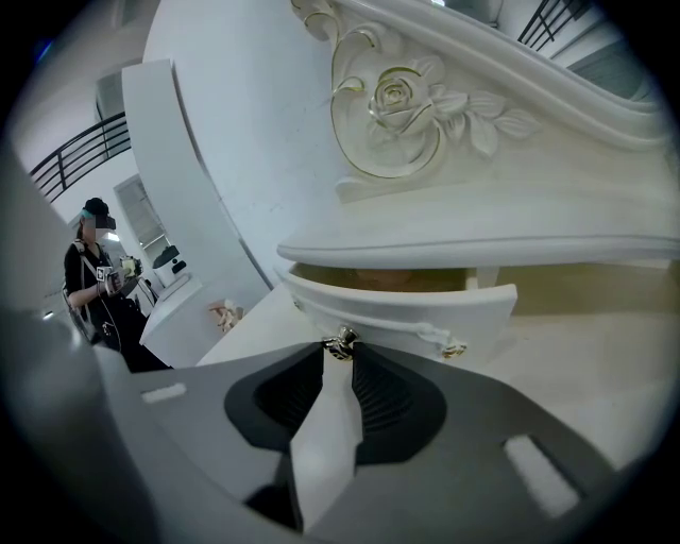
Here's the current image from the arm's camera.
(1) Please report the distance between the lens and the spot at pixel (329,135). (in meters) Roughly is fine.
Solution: 0.22 m
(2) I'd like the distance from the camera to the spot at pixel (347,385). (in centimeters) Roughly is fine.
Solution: 12 cm
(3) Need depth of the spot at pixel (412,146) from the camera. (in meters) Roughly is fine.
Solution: 0.14 m
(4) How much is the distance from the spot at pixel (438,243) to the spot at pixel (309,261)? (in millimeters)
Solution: 84 mm
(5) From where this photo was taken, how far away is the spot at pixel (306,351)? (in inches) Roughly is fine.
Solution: 3 in
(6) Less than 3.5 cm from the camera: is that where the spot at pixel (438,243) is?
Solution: nope
